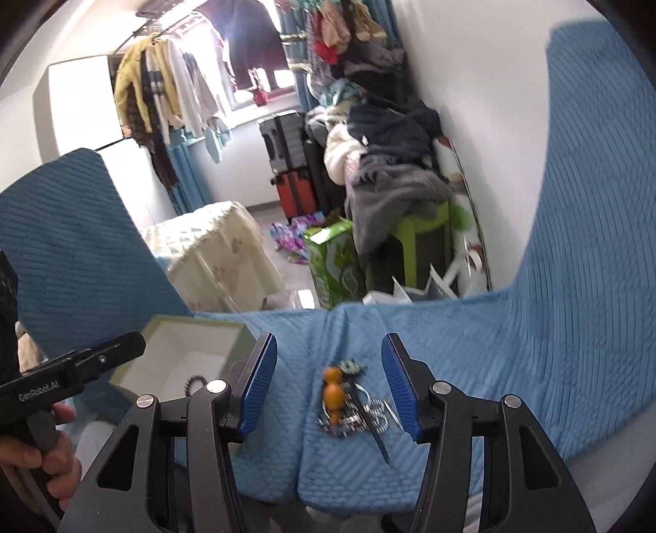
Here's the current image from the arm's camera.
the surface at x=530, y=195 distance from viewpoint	38.7 centimeters
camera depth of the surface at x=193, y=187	223.9 centimeters
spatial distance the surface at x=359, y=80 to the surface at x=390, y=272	113.0 centimeters
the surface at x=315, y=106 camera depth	162.5 centimeters
